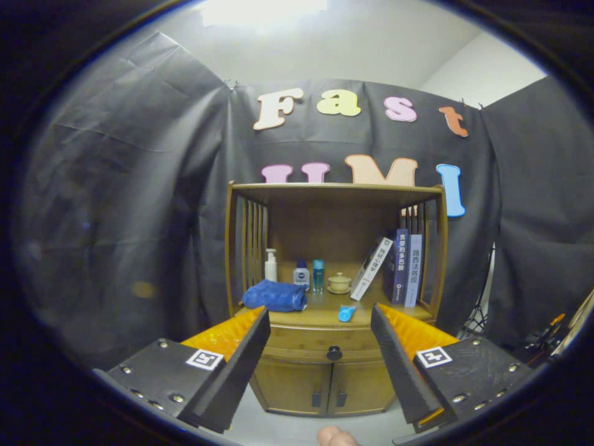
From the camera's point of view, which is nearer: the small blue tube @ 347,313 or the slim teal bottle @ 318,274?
small blue tube

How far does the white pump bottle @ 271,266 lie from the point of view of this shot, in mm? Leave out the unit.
725

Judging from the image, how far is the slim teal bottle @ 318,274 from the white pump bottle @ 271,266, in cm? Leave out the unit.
17.8

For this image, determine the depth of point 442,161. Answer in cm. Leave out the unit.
81.9

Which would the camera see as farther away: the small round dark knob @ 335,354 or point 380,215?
point 380,215

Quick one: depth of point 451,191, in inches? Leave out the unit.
31.3

